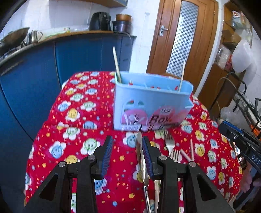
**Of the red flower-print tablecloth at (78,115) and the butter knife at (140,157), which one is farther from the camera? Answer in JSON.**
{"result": "red flower-print tablecloth"}

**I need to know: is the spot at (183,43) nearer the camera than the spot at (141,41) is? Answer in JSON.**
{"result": true}

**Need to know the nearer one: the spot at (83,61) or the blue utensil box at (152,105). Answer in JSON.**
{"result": "blue utensil box at (152,105)"}

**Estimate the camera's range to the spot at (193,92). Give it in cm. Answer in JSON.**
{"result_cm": 136.6}

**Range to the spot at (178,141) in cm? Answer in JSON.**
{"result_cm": 21.1}

